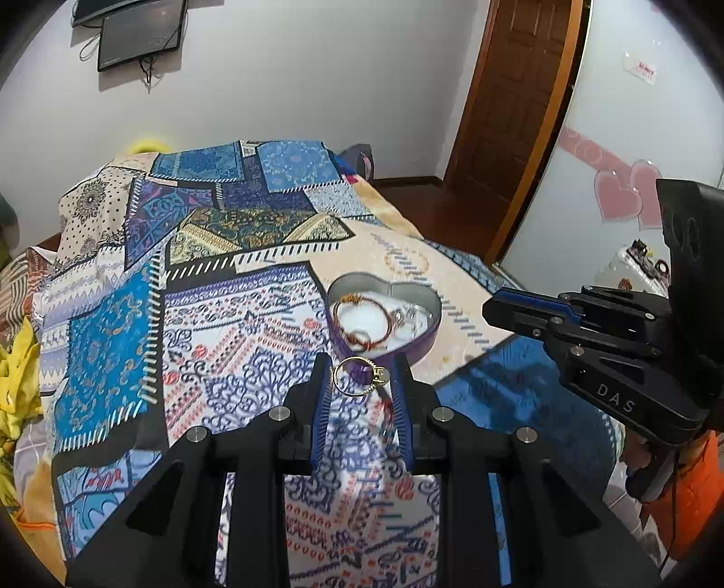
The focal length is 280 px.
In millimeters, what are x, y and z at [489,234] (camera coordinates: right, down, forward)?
(886, -402, 1771)

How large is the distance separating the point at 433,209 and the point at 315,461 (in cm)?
196.6

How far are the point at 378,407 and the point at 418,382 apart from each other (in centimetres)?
11.0

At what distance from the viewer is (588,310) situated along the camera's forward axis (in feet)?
0.422

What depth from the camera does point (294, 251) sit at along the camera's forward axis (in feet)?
1.038

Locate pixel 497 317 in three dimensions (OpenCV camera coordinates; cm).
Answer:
(7.9, 1.5, 14.9)

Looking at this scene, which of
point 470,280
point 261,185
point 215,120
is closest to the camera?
point 470,280

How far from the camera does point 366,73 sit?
1.215m

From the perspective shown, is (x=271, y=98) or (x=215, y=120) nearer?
(x=215, y=120)

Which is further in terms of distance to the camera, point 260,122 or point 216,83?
point 260,122

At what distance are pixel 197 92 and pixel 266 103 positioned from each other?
365 mm

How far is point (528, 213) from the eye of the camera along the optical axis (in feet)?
3.396

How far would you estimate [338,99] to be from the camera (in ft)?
4.162

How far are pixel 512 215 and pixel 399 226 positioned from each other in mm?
768

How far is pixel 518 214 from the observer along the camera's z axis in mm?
1047

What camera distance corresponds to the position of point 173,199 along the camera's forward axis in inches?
16.79

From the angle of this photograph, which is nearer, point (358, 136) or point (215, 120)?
point (215, 120)

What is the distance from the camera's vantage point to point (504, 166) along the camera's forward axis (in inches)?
61.20

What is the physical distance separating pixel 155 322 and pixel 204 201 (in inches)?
15.17

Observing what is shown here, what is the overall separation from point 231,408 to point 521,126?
1.961 m

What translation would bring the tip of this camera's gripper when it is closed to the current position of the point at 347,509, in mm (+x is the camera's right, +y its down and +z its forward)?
(-9, 102, 5)

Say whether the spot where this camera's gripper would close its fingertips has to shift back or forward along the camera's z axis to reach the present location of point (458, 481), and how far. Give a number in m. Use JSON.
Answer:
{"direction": "back", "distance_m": 0.079}

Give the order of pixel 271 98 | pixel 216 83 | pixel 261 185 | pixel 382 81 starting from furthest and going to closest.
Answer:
pixel 382 81, pixel 271 98, pixel 216 83, pixel 261 185

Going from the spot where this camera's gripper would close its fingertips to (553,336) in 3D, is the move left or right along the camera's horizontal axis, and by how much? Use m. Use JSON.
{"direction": "right", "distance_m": 0.093}

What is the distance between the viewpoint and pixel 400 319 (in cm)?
23.3

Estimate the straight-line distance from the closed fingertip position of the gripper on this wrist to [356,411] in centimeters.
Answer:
8.1

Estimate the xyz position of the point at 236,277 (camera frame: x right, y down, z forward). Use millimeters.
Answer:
(-134, -16, 275)
